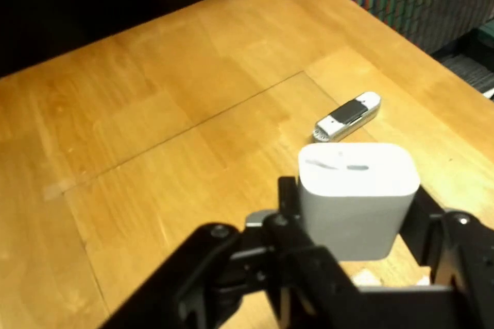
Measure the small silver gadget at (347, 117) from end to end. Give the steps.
Real size: about 8.9 cm
Endpoints: (314, 140), (380, 96)
Apparent size = sqrt((380 - 314)^2 + (140 - 96)^2) = 79 px
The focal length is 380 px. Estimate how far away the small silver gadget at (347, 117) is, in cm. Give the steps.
Distance = focal length * real size / apparent size = 380 * 8.9 / 79 = 42.8 cm
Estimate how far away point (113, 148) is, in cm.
42.4
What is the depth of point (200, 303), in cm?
9.4
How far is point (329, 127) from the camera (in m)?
0.392
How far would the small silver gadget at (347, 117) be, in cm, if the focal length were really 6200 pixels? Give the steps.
Distance = focal length * real size / apparent size = 6200 * 8.9 / 79 = 698.5 cm
